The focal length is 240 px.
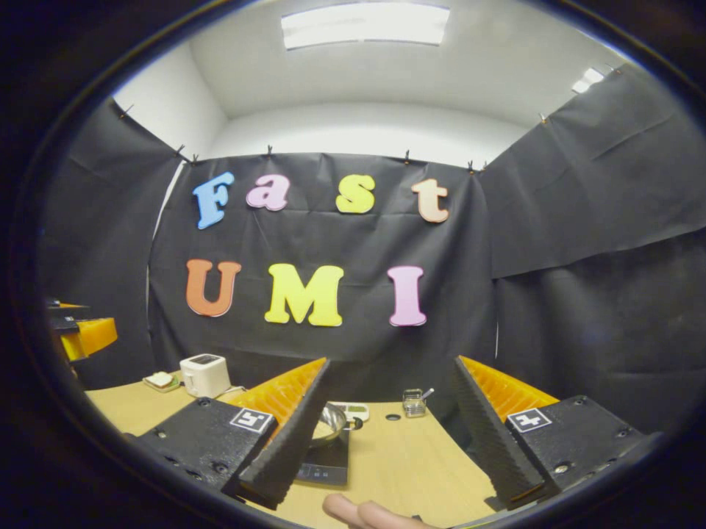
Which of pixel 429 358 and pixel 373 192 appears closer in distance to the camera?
pixel 429 358

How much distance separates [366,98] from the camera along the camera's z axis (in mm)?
2233

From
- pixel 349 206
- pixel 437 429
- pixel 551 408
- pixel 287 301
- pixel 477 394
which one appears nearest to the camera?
pixel 551 408

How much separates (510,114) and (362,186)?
2.56m

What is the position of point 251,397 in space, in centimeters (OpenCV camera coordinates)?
(-5.6, 7.6, 9.7)

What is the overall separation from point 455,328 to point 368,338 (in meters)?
0.41

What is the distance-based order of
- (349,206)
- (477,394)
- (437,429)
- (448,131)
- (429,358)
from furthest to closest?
(448,131) → (349,206) → (429,358) → (437,429) → (477,394)

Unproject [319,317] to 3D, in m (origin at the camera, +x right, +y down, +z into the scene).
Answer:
(-0.159, 0.275, 1.068)

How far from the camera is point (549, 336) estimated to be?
599 millimetres

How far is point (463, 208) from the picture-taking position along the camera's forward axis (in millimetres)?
1164

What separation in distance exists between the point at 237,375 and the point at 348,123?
2618 mm

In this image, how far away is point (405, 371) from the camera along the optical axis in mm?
965

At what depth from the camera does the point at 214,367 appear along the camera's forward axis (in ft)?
2.46

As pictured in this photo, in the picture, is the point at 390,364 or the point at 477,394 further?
the point at 390,364

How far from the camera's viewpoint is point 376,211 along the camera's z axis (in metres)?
1.23

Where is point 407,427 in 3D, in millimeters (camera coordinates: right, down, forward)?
(148, 604, 587)

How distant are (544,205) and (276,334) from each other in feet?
4.35

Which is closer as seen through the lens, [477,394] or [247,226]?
[477,394]

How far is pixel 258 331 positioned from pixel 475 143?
2.58 meters

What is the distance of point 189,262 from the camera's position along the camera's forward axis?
110.8cm

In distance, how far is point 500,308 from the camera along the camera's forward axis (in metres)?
0.93

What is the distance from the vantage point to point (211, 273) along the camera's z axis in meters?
1.10

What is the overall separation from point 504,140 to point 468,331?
8.000ft
